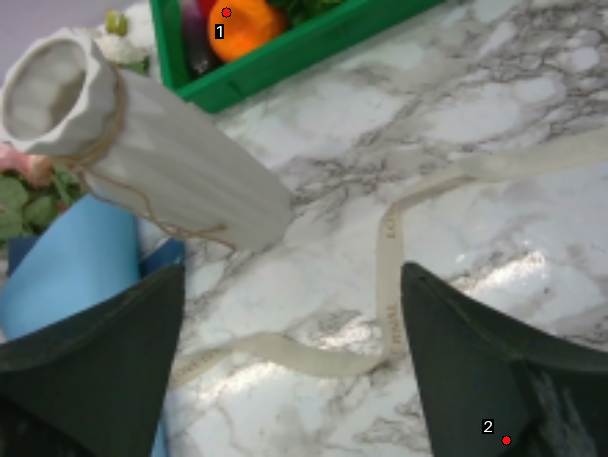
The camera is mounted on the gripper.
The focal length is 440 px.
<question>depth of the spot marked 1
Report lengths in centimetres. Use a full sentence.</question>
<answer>The image puts the spot marked 1 at a depth of 42.6 centimetres.</answer>
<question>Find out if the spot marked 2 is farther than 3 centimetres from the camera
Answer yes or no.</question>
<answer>yes</answer>
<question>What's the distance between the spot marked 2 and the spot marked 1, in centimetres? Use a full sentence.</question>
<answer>The real-world distance between the spot marked 2 and the spot marked 1 is approximately 44.7 centimetres.</answer>
